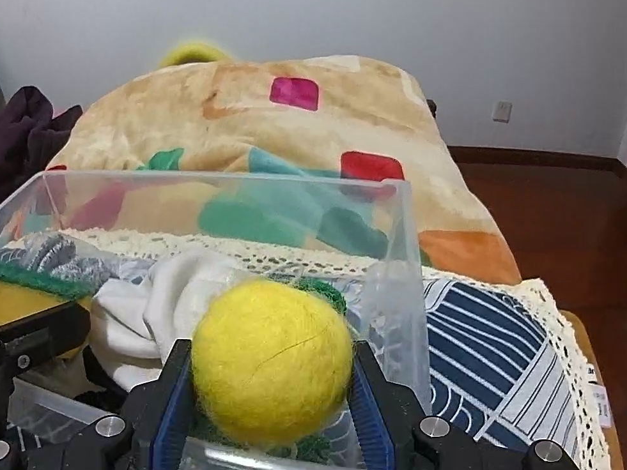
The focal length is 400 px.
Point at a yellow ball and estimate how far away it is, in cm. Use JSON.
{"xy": [270, 350], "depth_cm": 9.7}
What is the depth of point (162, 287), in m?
0.140
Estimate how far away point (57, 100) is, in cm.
141.8
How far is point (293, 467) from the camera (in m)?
0.094
